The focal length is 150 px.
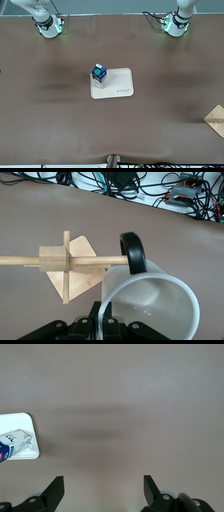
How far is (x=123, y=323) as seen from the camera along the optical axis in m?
0.123

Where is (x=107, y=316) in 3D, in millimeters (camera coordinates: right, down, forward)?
(-4, 54, 129)

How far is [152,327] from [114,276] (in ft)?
0.265

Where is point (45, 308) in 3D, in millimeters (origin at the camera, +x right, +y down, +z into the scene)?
(-201, 159, 440)

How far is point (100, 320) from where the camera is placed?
0.418 feet

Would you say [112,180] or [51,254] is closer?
[51,254]

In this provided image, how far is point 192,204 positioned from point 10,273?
0.665 m

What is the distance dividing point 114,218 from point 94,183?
5.52 inches

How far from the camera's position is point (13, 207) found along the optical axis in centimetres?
45.4

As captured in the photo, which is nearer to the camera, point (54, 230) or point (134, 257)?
point (134, 257)

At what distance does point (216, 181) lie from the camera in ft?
2.000

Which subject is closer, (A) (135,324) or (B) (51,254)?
(A) (135,324)

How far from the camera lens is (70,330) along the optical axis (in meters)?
0.110

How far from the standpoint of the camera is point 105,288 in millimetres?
145

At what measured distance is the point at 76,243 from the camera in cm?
47.0

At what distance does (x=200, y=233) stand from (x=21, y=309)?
2.223 ft

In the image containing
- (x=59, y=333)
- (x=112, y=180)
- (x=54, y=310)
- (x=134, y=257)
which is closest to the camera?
(x=59, y=333)

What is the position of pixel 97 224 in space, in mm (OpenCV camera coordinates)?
(-50, -105, 499)

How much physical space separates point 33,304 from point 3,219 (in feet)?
0.898

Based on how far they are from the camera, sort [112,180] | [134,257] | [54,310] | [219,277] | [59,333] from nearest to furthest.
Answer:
1. [59,333]
2. [134,257]
3. [54,310]
4. [112,180]
5. [219,277]

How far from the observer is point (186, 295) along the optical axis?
139 millimetres

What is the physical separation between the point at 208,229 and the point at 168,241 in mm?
186

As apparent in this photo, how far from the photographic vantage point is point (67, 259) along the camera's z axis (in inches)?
6.06
